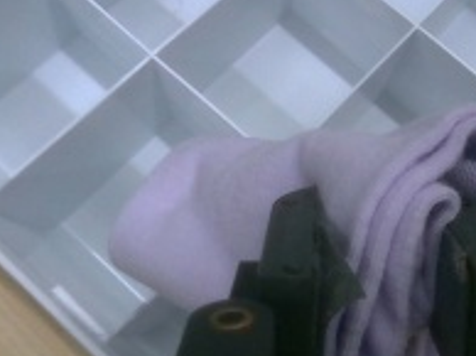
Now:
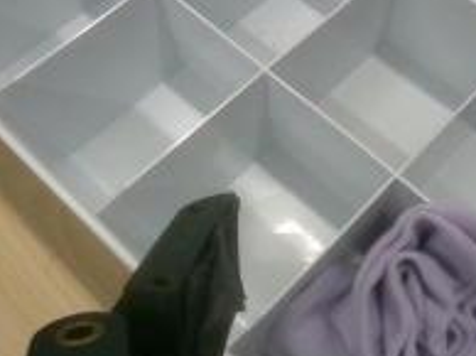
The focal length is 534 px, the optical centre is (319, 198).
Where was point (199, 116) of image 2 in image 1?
[100, 91]
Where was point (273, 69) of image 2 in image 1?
[160, 55]
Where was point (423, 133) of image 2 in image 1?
[323, 107]
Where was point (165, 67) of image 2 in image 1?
[61, 35]
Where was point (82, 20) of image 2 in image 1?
out of view
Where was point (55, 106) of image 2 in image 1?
out of view
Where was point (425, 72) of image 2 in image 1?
[328, 44]
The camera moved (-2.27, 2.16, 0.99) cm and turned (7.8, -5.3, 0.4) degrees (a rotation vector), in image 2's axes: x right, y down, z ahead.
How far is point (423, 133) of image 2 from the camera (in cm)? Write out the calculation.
Match in image 1: (323, 107)
Lens distortion: small
Corrected for the turn = (323, 107) rotated by (-7.8, 5.3, -0.4) degrees = (372, 180)
Disparity in x = 372 - 423 = -51 px
Pixels from centre = 372 - 319 = 53 px
Depth = (focal length * move right - pixels from centre * move ahead) / disparity = (534 * (-2.27) - 53 * 0.99) / (-51) = (-1212.18 - 52.47) / (-51) = -1264.65 / (-51) = 24.8 cm
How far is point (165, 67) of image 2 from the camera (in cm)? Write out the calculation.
Match in image 1: (61, 35)
Lens distortion: small
Corrected for the turn = (61, 35) rotated by (-7.8, 5.3, -0.4) degrees = (125, 118)
Disparity in y = 118 - 67 = 51 px
Pixels from centre = 118 - 198 = -80 px
Depth = (focal length * move down - pixels from centre * move ahead) / disparity = (534 * 2.16 - (-80) * 0.99) / 51 = (1153.44 - (-79.2)) / 51 = 1232.64 / 51 = 24.2 cm
